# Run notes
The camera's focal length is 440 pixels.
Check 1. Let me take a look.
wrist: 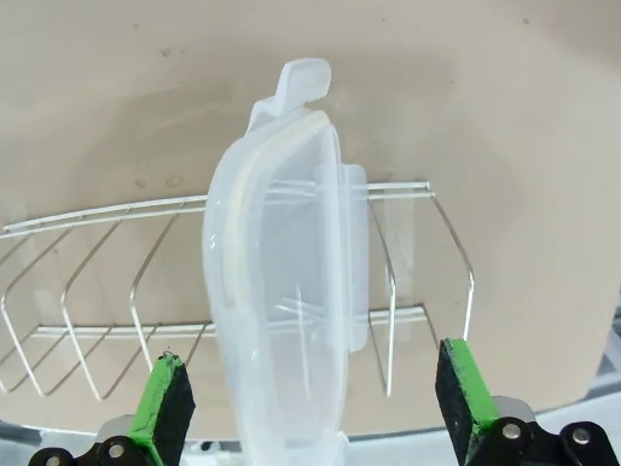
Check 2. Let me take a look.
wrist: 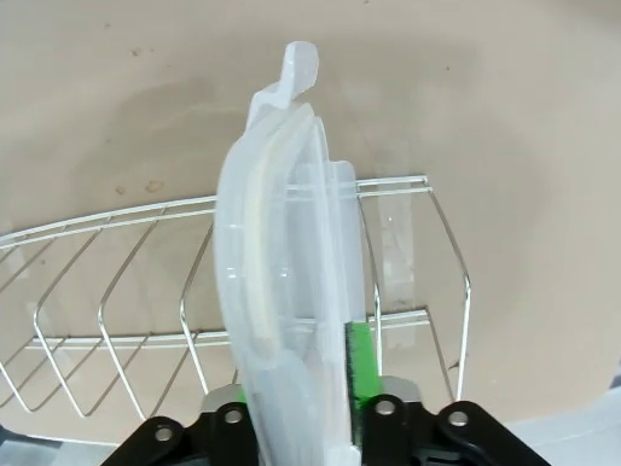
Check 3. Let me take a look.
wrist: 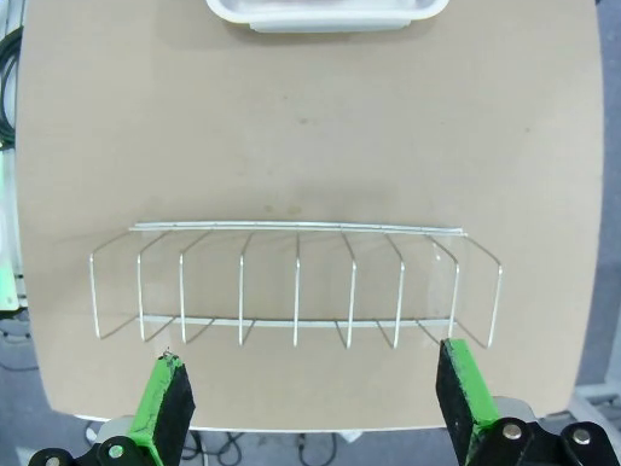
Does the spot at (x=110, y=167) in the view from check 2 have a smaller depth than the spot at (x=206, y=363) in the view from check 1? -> Yes.
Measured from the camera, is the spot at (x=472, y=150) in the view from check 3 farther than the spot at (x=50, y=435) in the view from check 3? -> No.
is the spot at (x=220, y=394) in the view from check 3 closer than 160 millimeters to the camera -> No.
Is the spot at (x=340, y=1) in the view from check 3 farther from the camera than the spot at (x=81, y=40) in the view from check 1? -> Yes.
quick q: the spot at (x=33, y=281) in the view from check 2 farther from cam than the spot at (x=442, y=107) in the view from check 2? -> Yes.
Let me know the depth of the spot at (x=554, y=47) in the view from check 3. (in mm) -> 367 millimeters.
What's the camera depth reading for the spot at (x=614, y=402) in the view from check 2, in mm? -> 1340 millimeters.
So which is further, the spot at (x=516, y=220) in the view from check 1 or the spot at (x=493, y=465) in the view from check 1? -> The spot at (x=516, y=220) in the view from check 1.
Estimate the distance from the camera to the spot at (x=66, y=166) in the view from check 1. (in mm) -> 264 millimeters.
